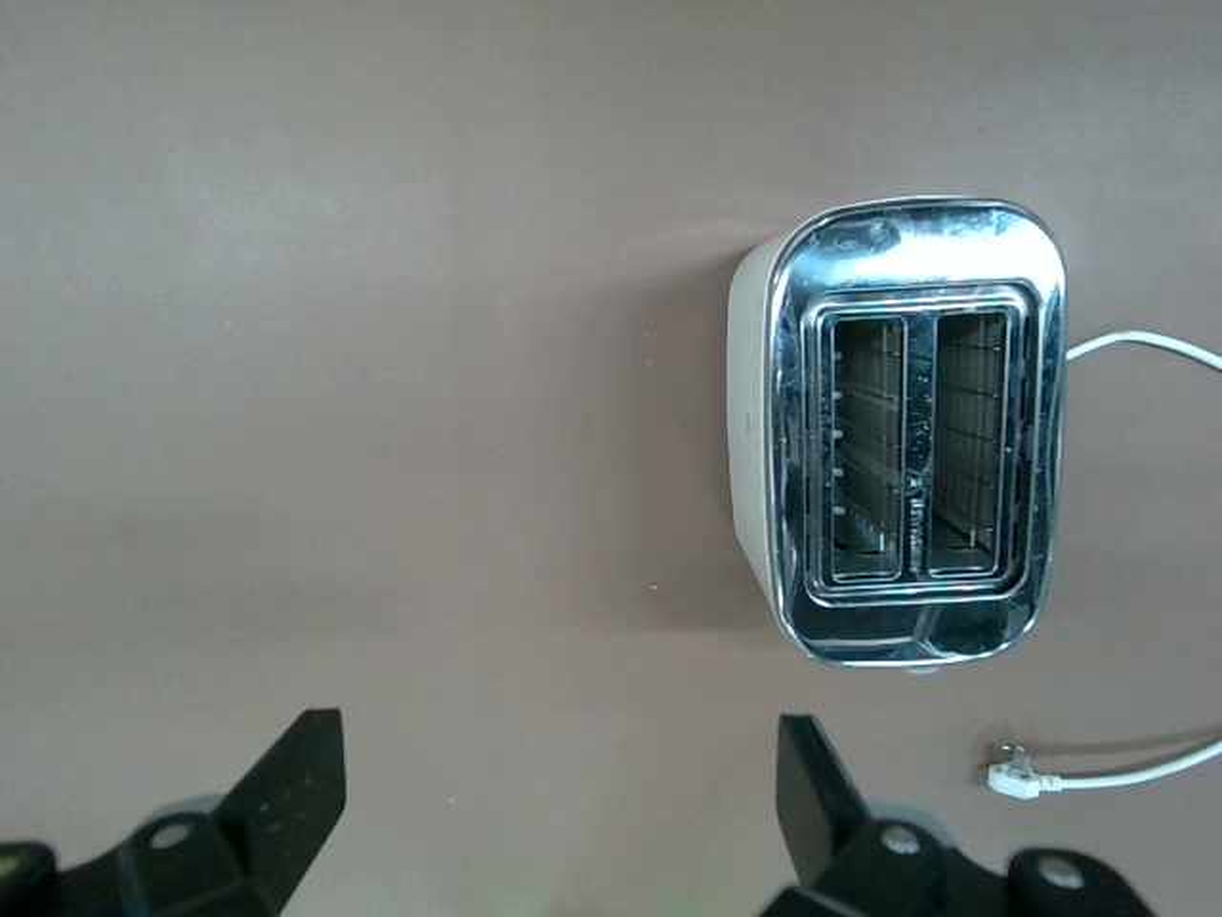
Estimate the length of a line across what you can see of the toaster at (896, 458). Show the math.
Real size ≈ 24.3 cm
Opposite edges: (896, 199), (896, 665)
Size in pixels = 665 − 199 = 466 px
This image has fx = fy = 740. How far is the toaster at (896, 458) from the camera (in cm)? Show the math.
Depth = focal length × real size ÷ size in pixels = 740 × 24.3 ÷ 466 = 38.6 cm
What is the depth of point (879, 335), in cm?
39.2
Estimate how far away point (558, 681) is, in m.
0.60
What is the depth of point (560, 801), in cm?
61.9
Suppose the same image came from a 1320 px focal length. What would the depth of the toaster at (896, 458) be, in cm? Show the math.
Depth = focal length × real size ÷ size in pixels = 1320 × 24.3 ÷ 466 = 68.8 cm
